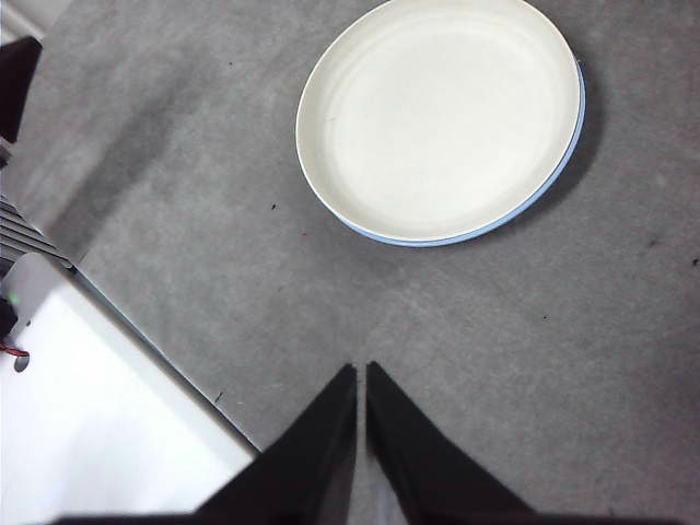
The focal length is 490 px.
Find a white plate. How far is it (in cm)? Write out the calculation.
Pixel: (441, 114)
Opposite edges: (296, 123), (581, 123)
Apparent size = 581 - 296 = 285 px
True size ~ 20.7 cm
Depth = focal length * true size / apparent size = 490 * 20.7 / 285 = 35.6 cm
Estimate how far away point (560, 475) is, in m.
0.277
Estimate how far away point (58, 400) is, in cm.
42.7
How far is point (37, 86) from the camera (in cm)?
61.6
